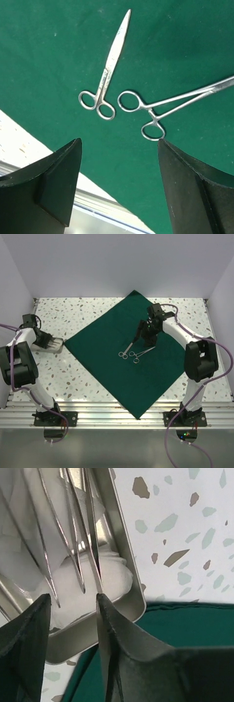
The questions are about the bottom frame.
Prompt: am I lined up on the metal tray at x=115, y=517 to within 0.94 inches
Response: no

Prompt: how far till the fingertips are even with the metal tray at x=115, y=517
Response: approximately 2.0 inches

